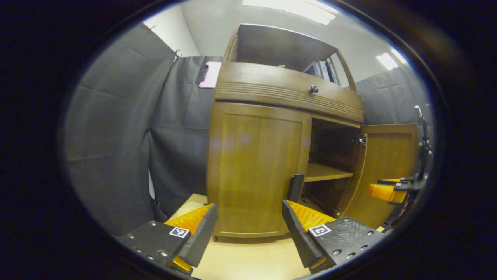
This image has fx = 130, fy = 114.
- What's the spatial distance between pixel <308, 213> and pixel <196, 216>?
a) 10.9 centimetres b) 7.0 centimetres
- a) 10.9 centimetres
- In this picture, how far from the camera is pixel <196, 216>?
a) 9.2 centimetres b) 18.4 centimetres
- a) 9.2 centimetres
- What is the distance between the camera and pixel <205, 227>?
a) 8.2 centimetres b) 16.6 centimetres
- a) 8.2 centimetres
